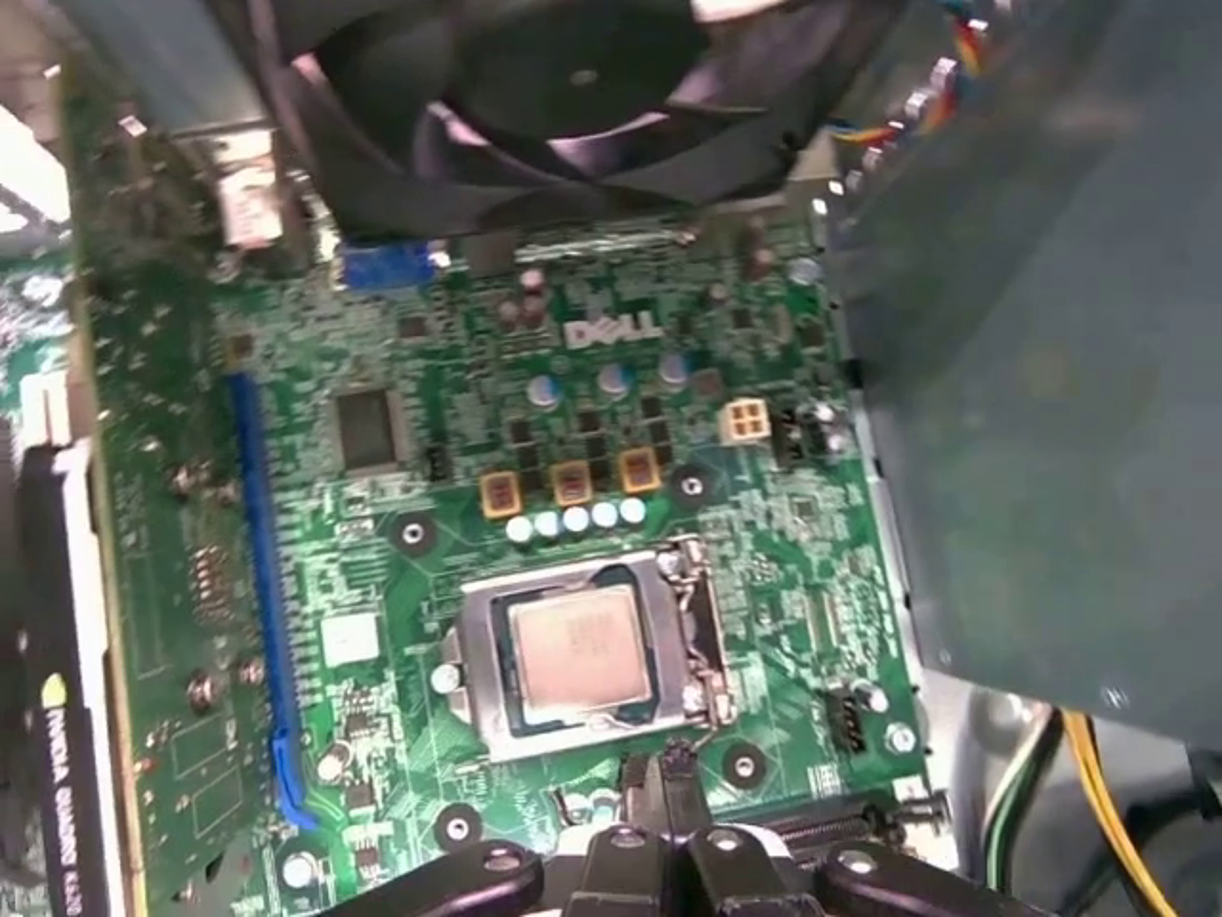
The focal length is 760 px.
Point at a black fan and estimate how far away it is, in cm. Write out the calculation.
Pixel: (440, 119)
Edge pixels: (277, 120), (823, 120)
Span in the image = 823 − 277 = 546 px
Physical span ≈ 9.5 cm
Distance = focal length × physical span / span in the image = 760 × 9.5 / 546 = 13.2 cm
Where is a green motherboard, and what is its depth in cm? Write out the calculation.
Pixel: (346, 472)
Edge pixels: (97, 500), (853, 426)
Span in the image = √((853 − 97)² + (500 − 426)²) = 760 px
Physical span ≈ 17.9 cm
Distance = focal length × physical span / span in the image = 760 × 17.9 / 760 = 17.9 cm
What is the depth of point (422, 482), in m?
0.20
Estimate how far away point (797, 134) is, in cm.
14.5
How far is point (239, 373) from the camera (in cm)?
19.1
